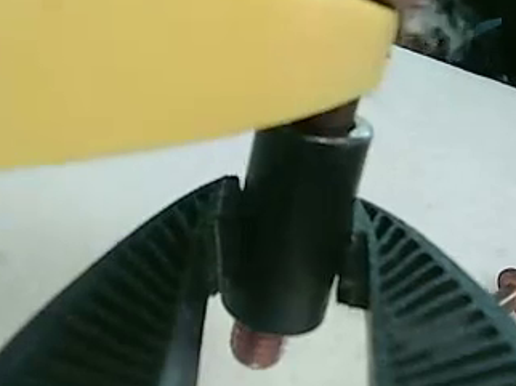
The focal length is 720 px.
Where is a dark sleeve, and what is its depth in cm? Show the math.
Location: (297, 184)
Endpoints: (223, 203), (351, 230)
Size in pixels = sqrt((351 - 223)^2 + (230 - 203)^2) = 131 px
True size: about 2.3 cm
Depth = focal length * true size / size in pixels = 720 * 2.3 / 131 = 12.6 cm
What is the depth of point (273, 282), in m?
0.12
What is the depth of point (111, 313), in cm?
9.7
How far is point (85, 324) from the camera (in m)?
0.10
